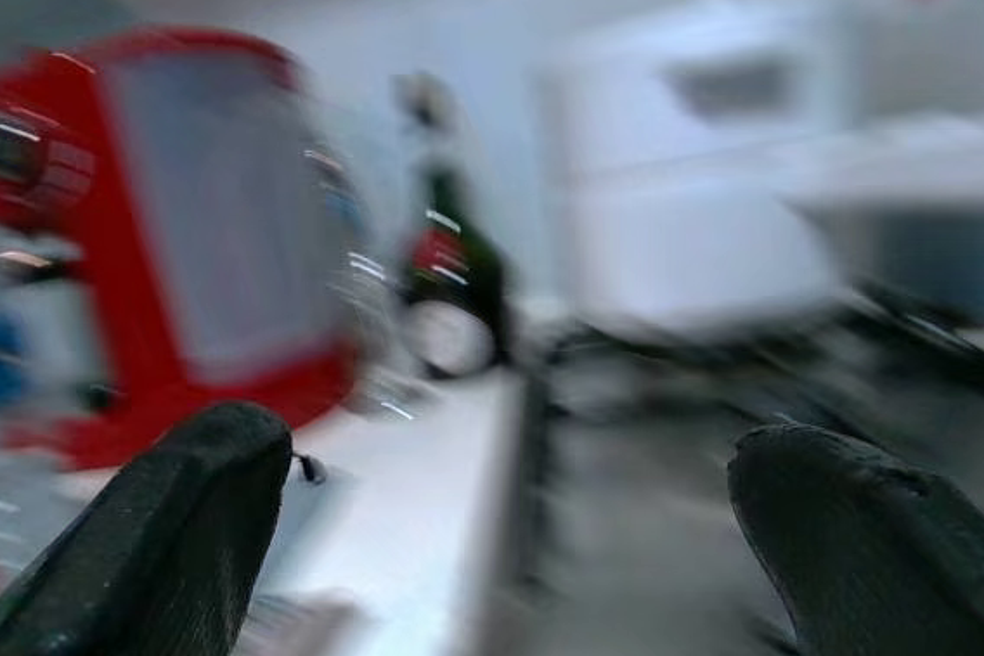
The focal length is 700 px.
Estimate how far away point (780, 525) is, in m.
0.090
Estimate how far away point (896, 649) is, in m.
0.068
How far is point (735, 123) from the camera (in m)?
0.370
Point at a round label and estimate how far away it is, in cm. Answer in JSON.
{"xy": [451, 340], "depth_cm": 53.7}
